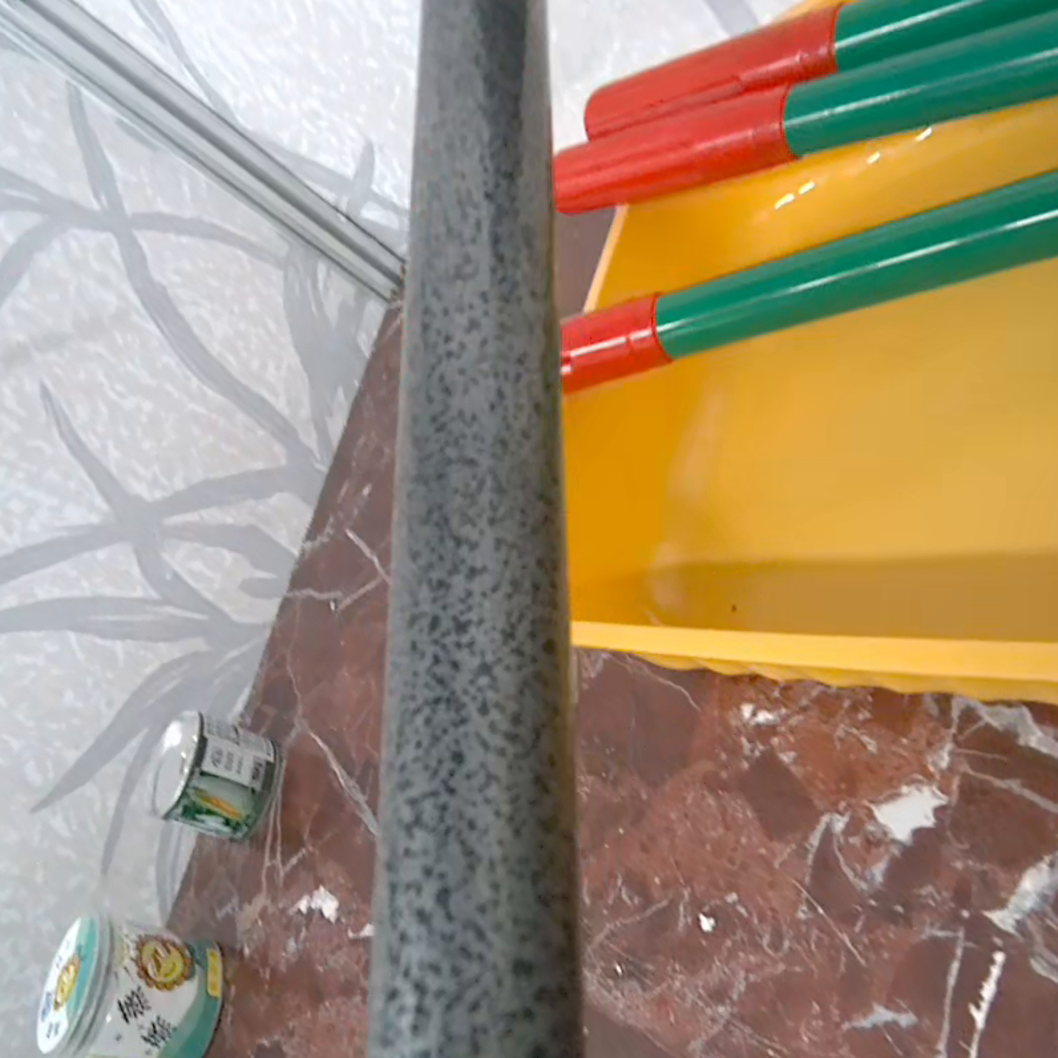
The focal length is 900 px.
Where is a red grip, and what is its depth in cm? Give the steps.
Location: (783, 55)
Edge pixels: (585, 111), (834, 39)
Apparent span = √((834 - 585)² + (111 - 39)²) = 259 px
Physical span ≈ 10.3 cm
Distance = focal length · physical span / apparent span = 900 · 10.3 / 259 = 35.8 cm
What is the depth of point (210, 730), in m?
0.603
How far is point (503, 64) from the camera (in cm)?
13.7
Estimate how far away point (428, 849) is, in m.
0.090
